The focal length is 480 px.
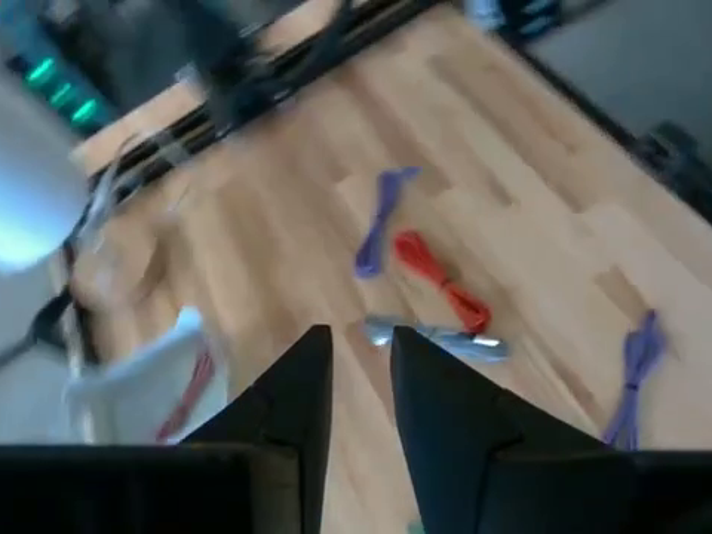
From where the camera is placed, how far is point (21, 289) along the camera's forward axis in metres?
1.922

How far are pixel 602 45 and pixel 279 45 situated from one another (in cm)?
140.2

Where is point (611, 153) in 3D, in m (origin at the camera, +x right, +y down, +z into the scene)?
(0.309, -0.138, 0.602)

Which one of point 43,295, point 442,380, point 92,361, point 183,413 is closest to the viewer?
point 442,380

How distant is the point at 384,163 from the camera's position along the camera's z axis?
2.223 feet

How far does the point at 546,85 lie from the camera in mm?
668

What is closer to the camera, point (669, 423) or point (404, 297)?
point (669, 423)

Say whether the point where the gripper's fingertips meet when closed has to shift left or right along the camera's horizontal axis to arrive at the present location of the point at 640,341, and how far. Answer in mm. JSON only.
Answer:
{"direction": "right", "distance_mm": 281}

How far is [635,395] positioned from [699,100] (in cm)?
147.8

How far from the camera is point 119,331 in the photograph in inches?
26.05

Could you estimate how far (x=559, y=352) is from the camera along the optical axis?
51.8 cm

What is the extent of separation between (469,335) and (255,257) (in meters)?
0.305

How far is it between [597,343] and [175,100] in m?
0.752

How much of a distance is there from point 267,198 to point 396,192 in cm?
19.1

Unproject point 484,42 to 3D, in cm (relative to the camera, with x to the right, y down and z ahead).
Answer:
(19.0, -33.5, 72.8)

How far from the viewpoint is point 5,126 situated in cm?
45.3

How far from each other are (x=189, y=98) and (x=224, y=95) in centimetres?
12.9

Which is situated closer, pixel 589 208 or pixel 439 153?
pixel 589 208

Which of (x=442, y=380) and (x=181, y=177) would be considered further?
(x=181, y=177)

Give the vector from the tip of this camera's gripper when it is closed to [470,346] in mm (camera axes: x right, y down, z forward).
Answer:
(120, 66, 417)

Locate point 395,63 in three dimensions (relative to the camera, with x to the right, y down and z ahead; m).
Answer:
(0.060, -0.319, 0.757)

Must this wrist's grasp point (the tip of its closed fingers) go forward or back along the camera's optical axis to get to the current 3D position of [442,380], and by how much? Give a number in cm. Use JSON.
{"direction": "back", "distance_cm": 3.1}

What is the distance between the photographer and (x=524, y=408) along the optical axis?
2.70 inches

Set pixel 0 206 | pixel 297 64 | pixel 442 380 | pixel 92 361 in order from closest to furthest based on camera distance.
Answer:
1. pixel 442 380
2. pixel 0 206
3. pixel 92 361
4. pixel 297 64

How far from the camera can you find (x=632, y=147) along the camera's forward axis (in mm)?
588

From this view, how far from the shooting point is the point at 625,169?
589mm

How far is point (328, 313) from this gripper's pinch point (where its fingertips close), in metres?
0.492
